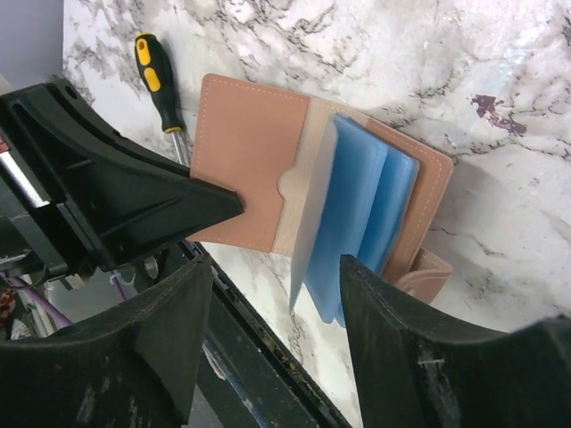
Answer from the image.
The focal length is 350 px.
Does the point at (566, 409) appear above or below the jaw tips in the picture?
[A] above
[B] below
B
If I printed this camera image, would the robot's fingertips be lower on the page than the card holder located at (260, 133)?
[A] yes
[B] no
A
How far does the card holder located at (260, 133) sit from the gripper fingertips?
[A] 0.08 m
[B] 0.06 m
A
